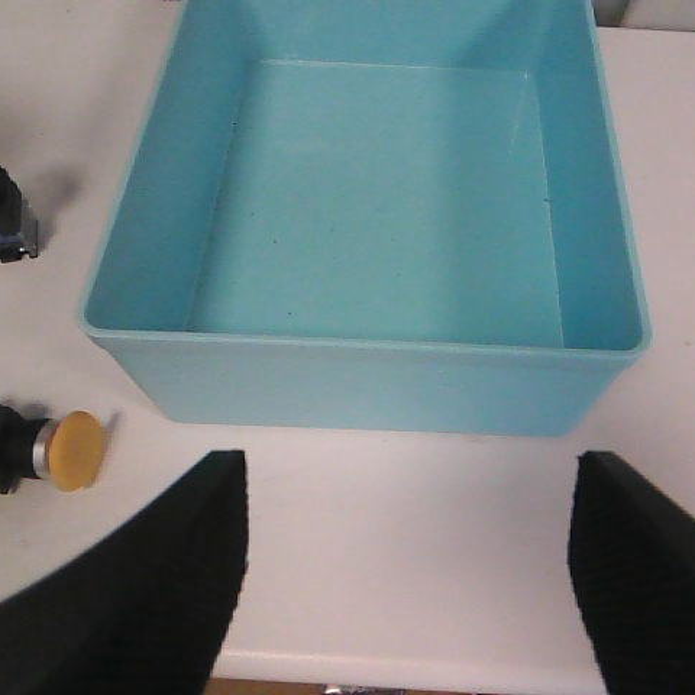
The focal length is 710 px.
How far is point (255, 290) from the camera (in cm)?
42.1
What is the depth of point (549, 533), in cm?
35.8
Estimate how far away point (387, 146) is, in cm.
48.5
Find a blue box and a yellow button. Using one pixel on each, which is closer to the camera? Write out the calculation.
Blue box: at (371, 225), depth ≈ 44.8 cm
Yellow button: at (77, 440), depth ≈ 34.7 cm
Comparison: 34.7 < 44.8
Closer to the camera: yellow button
